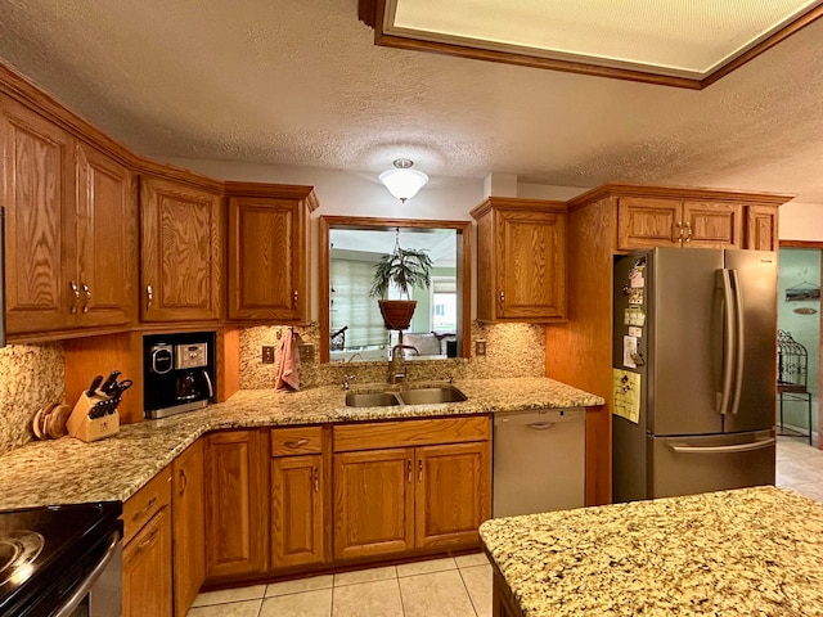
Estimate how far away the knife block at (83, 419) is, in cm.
161.0
